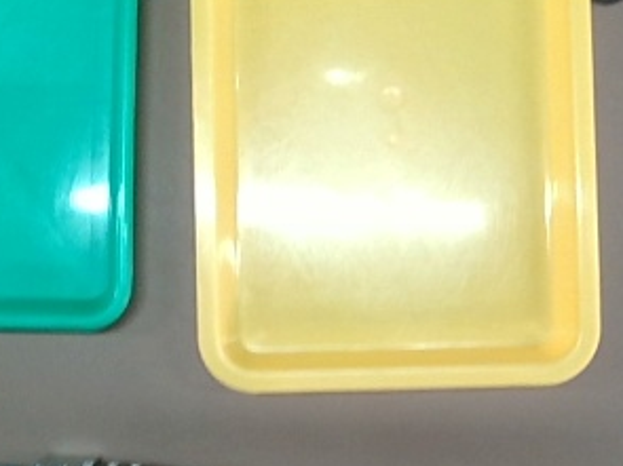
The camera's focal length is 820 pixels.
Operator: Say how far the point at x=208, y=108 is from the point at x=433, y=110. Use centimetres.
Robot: Approx. 15.4 cm.
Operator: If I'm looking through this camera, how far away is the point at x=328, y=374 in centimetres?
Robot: Approx. 53.1 cm.
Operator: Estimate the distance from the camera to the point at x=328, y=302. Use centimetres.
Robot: Approx. 56.0 cm.
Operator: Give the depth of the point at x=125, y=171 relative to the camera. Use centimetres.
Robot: Approx. 55.1 cm.
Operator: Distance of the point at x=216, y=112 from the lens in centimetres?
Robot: Approx. 54.9 cm.
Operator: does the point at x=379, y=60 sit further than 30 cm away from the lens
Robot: Yes.
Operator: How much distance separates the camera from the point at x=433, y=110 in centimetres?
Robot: Approx. 56.6 cm.
